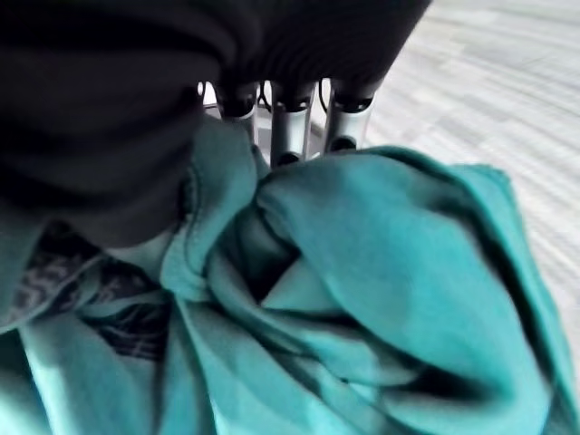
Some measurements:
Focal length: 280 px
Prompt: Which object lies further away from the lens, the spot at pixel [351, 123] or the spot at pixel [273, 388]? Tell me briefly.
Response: The spot at pixel [351, 123] is deeper.

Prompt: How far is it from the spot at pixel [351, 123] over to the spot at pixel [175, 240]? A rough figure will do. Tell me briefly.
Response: Looks like 9 centimeters.

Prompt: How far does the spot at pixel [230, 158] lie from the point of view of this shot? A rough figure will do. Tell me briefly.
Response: Maybe 9 centimeters.

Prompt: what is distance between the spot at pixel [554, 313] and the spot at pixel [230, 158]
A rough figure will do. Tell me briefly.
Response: About 9 centimeters apart.

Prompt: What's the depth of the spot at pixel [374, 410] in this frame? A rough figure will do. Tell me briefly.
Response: 8 centimeters, roughly.

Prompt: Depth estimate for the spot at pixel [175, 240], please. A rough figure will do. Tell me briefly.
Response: 9 centimeters.

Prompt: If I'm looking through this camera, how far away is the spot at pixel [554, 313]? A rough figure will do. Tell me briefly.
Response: Maybe 7 centimeters.

